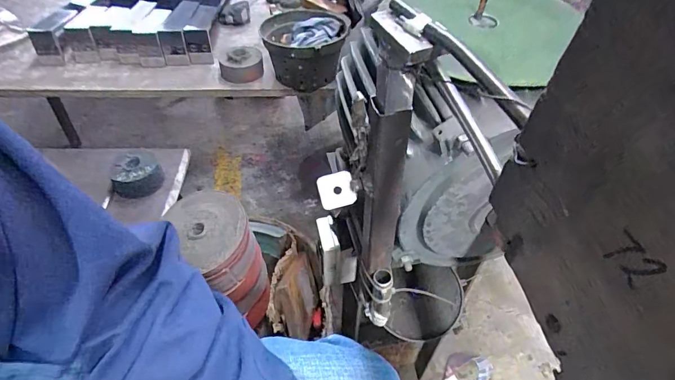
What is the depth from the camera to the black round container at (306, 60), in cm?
85.8
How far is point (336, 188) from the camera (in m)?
0.33
